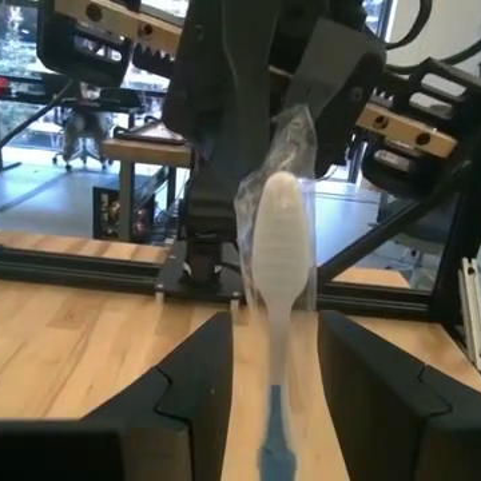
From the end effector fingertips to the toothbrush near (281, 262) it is 1.8 cm.
